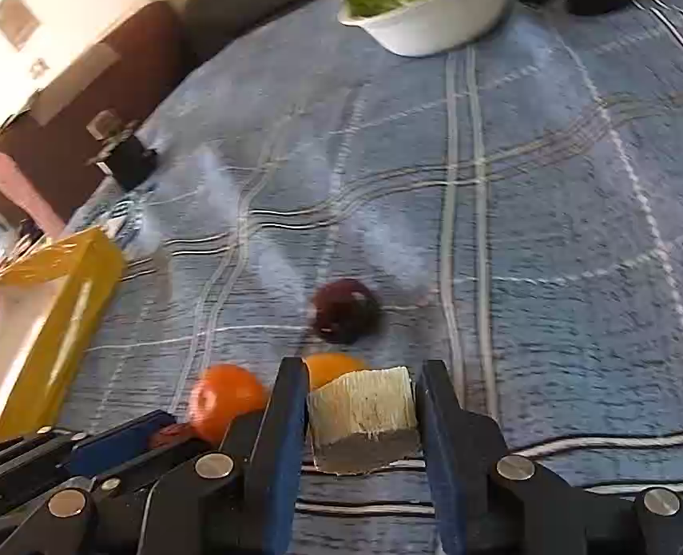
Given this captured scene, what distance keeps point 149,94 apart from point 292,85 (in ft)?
4.652

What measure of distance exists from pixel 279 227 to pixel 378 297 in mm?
103

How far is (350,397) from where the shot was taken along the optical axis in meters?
0.118

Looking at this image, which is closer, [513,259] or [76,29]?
[513,259]

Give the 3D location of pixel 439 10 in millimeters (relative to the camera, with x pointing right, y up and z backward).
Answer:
(70, 190, -310)

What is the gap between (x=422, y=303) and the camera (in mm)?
201

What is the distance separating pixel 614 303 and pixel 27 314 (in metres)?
0.525

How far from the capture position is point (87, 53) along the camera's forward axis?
143.4 cm

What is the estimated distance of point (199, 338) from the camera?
0.892 ft

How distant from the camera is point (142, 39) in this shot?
162.5 cm

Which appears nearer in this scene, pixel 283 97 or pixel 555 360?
pixel 555 360

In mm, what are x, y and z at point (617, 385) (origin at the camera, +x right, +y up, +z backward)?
(88, -36, -137)

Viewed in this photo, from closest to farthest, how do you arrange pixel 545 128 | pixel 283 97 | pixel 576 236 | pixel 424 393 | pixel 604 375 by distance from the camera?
1. pixel 424 393
2. pixel 604 375
3. pixel 576 236
4. pixel 545 128
5. pixel 283 97

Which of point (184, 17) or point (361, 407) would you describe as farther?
point (184, 17)

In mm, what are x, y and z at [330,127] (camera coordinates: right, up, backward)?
(-9, 111, -354)

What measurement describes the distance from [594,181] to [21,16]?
2.841 metres

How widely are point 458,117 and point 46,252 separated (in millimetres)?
404

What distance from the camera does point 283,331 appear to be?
0.238m

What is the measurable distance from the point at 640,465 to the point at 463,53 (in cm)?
30.4

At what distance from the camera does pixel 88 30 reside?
195.6 cm

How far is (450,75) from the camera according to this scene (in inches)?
12.38

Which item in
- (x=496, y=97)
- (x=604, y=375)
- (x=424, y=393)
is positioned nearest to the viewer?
(x=424, y=393)

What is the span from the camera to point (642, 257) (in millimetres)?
157
